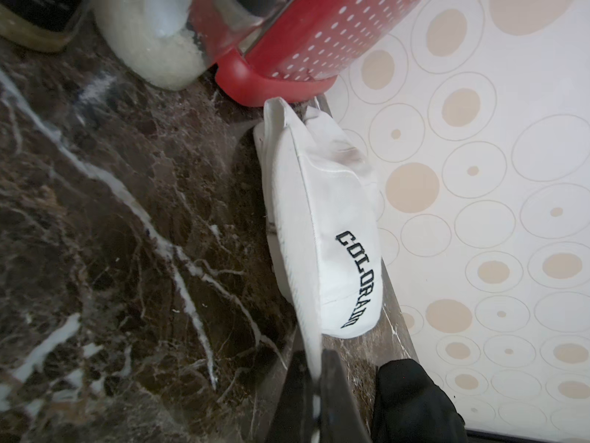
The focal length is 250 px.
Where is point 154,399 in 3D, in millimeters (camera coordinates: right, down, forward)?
(-75, 90, 141)

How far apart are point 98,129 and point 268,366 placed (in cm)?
19.4

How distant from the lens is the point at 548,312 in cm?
49.1

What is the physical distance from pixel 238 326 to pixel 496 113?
1.627 ft

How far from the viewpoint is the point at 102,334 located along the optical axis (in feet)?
0.423

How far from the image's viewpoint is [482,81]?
382 millimetres

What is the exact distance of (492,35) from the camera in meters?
0.353

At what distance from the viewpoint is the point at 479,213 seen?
0.470m

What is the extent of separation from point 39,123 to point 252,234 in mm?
141

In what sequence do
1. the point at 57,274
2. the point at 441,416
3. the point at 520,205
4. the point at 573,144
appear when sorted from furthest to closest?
the point at 520,205
the point at 573,144
the point at 441,416
the point at 57,274

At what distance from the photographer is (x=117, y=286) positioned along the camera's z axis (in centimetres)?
13.8

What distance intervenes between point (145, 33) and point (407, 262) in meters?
0.596

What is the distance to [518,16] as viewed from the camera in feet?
1.090

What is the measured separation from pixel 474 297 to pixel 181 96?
671 mm

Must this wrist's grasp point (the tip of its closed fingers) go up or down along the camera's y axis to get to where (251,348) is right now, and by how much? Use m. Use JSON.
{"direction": "down", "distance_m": 0.044}

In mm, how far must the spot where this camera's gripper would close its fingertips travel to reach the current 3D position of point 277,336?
141

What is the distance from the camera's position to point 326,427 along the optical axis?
0.060m

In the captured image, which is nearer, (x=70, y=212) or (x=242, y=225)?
(x=70, y=212)

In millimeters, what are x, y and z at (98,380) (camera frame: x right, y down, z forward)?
(-92, 70, 125)

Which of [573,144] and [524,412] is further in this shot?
[524,412]

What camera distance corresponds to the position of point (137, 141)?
0.534 feet

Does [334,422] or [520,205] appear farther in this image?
[520,205]

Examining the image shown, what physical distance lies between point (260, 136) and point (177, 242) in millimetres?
122

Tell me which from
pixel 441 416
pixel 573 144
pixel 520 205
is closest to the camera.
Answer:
pixel 441 416

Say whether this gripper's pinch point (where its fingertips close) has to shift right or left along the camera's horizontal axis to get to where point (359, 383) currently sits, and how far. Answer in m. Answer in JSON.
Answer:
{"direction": "right", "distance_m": 0.081}

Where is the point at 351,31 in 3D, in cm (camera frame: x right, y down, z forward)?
(5.3, -16.3, 22.4)

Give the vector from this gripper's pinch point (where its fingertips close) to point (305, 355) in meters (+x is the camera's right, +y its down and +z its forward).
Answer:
(-0.004, -0.006, -0.008)
